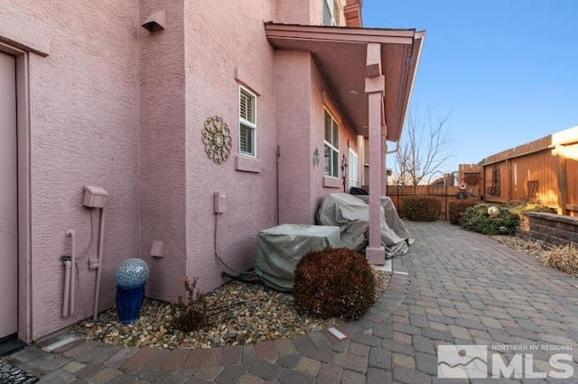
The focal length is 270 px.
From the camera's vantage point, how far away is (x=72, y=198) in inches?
102

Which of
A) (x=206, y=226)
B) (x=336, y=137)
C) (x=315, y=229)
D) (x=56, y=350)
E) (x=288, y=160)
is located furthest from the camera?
(x=336, y=137)

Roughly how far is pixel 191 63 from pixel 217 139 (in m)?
0.92

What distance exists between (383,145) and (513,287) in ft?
23.9

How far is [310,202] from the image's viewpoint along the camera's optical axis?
5121 millimetres

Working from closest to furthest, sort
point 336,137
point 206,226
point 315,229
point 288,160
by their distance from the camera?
point 206,226 → point 315,229 → point 288,160 → point 336,137

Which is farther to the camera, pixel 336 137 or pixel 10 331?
pixel 336 137

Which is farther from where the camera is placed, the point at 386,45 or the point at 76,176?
the point at 386,45

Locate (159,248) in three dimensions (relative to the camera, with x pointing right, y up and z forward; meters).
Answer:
(-1.50, -0.65, 3.14)

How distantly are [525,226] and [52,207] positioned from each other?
907cm

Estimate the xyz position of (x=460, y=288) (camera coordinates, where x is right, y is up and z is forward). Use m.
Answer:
(2.31, -1.30, 3.66)

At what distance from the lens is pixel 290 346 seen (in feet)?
7.51

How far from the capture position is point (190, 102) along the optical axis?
312 cm

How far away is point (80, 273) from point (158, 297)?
0.85 metres

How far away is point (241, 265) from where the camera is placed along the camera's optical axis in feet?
13.5

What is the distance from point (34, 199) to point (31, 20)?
152cm

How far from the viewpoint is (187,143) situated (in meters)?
3.09

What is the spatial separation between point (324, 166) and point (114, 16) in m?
4.72

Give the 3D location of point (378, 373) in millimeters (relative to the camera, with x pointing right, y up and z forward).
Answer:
(649, -1314, 1956)

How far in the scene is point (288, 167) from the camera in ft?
17.2

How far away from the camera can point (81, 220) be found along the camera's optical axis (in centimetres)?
266

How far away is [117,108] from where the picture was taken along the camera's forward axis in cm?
303
